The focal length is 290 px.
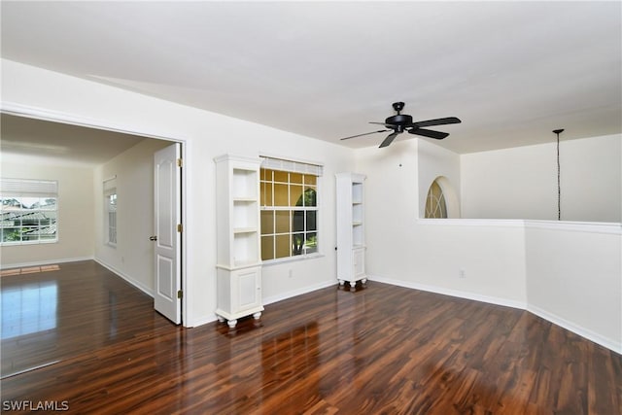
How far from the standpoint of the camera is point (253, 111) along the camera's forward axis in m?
3.43

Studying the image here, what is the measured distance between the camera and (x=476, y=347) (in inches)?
108

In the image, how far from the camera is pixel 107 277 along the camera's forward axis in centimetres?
573

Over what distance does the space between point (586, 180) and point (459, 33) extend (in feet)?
15.8

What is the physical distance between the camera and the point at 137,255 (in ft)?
16.3

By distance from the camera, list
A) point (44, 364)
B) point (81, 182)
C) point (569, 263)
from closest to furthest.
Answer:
point (44, 364), point (569, 263), point (81, 182)

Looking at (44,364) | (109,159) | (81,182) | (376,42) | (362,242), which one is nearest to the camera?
(376,42)

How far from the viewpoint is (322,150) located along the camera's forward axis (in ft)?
16.1

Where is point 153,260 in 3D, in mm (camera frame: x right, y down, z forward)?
(-2429, 822, 4391)

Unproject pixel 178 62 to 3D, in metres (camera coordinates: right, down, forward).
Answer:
(-1.06, -1.16, 2.28)

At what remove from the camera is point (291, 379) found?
2.27m

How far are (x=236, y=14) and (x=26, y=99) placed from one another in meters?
1.98

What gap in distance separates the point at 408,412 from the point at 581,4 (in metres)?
2.72

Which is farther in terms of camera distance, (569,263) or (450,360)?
(569,263)

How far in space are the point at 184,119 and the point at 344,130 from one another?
7.25 feet

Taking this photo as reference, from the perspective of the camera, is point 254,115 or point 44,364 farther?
point 254,115

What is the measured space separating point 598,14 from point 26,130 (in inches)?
252

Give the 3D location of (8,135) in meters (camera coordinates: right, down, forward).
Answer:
(-4.67, -1.11, 4.41)

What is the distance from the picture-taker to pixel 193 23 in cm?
180

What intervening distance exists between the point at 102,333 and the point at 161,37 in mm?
3068

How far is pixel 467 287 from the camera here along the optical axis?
4301 millimetres

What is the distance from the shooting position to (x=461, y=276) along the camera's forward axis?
14.3ft

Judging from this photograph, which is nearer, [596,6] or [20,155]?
[596,6]
